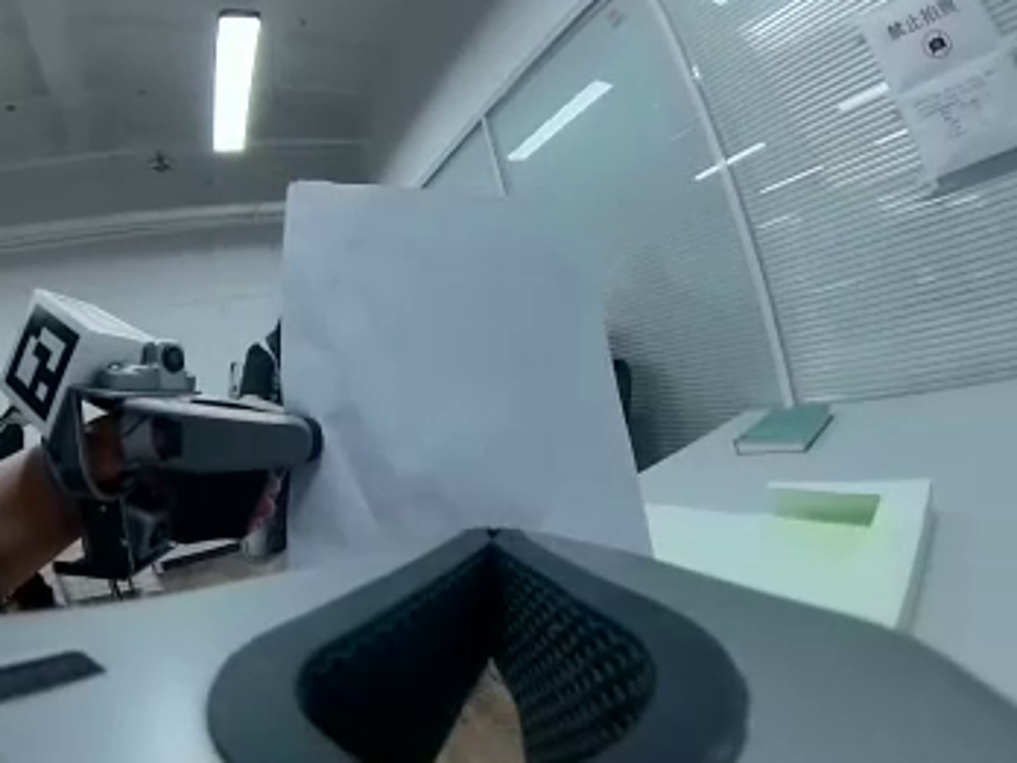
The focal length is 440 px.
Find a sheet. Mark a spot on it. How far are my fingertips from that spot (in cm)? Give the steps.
Where the fingertips would meet: pixel (477, 528), depth: about 10.7 cm
Sheet: pixel (436, 358), depth: about 24.2 cm
Ahead = object depth - fingertip depth = 24.2 - 10.7 = 13.5 cm
Right of the fingertips: about -3.1 cm
Down from the fingertips: about -3.2 cm
Total distance = sqrt(ahead^2 + right^2 + down^2) = sqrt(13.5^2 + (-3.1)^2 + (-3.2)^2) = 14.2 cm
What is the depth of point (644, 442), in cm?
174.3
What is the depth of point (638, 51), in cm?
149.5
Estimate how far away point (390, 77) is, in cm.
334.6
